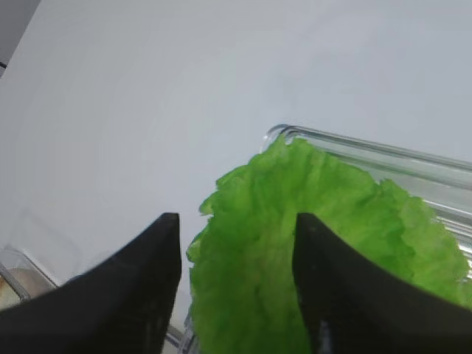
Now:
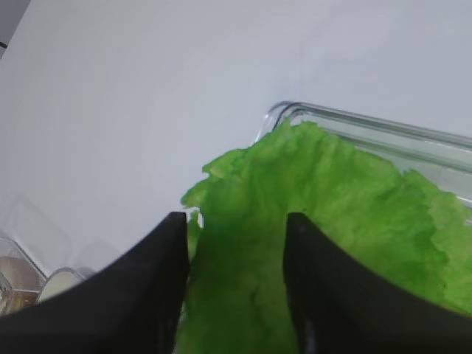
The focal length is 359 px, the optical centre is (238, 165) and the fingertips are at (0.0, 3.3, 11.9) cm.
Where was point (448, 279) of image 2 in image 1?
[416, 268]
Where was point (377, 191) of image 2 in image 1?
[358, 197]
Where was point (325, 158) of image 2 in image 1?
[315, 170]
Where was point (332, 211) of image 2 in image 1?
[321, 214]
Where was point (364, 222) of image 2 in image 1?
[347, 223]
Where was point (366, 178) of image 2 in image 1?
[348, 187]
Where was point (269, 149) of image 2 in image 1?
[267, 159]
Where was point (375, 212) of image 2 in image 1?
[356, 215]
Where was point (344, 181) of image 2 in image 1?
[331, 189]
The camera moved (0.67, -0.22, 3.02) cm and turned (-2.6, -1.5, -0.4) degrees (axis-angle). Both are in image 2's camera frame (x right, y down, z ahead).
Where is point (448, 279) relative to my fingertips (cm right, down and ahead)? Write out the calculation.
Match in image 1: (416, 268)
Lens distortion: small
Without the rotation = (416, 268) rotated by (2.6, 1.5, 0.4) degrees = (425, 253)
Disparity in y = 253 - 279 = -26 px
Pixels from centre = 253 - 165 = 88 px
Depth = (focal length · move down - pixels from centre · move ahead) / disparity = (359 · (-0.22) - 88 · 3.02) / (-26) = (-78.98 - 265.76) / (-26) = -344.74 / (-26) = 13.3 cm
Right of the camera = (x - centre x) · depth / focal length = (448 - 238) · 13.3 / 359 = 7.8 cm
Down from the camera = (y - centre y) · depth / focal length = (279 - 165) · 13.3 / 359 = 4.2 cm
Offset = (right, down, depth) - fingertips = (7.8, 4.2, 13.3) - (0.0, 3.3, 11.9) = (7.8, 0.9, 1.4) cm
Between the fingers? no
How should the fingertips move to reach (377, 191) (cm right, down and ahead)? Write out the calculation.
Match in image 1: (358, 197)
Lens distortion: small
Without the rotation = (358, 197) rotated by (2.6, 1.5, 0.4) degrees = (368, 182)
Disparity in x = 368 - 377 = -9 px, too small to triangulate
Estimated depth ≈ 15.1 cm
Right of the camera = (x - centre x) · depth / focal length = (377 - 238) · 15.1 / 359 = 5.8 cm
Down from the camera = (y - centre y) · depth / focal length = (191 - 165) · 15.1 / 359 = 1.1 cm
Offset = (right, down, depth) - fingertips = (5.8, 1.1, 15.1) - (0.0, 3.3, 11.9) = (5.8, -2.2, 3.2) cm
Between the fingers? no
